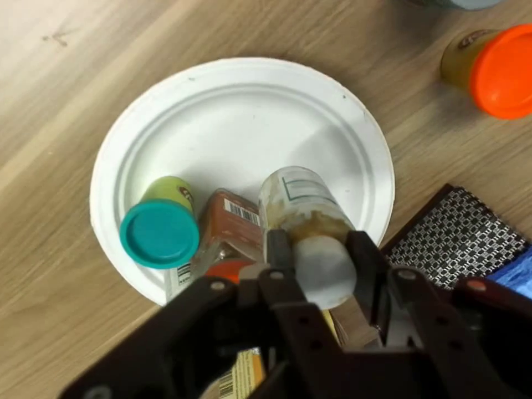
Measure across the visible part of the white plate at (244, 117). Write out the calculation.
Real span ≈ 20.8 cm
Edges: (90, 210), (379, 128)
Span in the image = √((379 − 90)² + (210 − 128)²) = 300 px
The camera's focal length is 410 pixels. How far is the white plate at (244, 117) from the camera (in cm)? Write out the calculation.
Depth = focal length × real span / span in the image = 410 × 20.8 / 300 = 28.4 cm
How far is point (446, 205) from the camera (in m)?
0.300
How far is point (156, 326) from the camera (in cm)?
10.1
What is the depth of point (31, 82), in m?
0.267
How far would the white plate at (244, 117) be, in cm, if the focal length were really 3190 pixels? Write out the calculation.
Depth = focal length × real span / span in the image = 3190 × 20.8 / 300 = 221.2 cm
